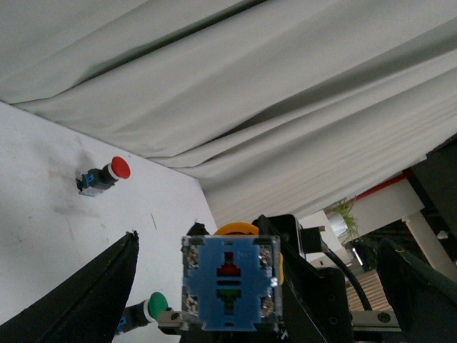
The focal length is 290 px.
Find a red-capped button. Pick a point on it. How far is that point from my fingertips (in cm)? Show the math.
Where the fingertips would meet: pixel (253, 235), depth ≈ 10.2 cm
Red-capped button: pixel (106, 172), depth ≈ 42.9 cm
Ahead = object depth - fingertip depth = 42.9 - 10.2 = 32.7 cm
Right of the fingertips ≈ -19.3 cm
Down from the fingertips ≈ -2.6 cm
Total distance = sqrt(ahead^2 + right^2 + down^2) = sqrt(32.7^2 + (-19.3)^2 + (-2.6)^2) = 38.1 cm
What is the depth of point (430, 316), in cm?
7.5
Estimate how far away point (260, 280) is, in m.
0.087
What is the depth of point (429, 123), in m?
1.117
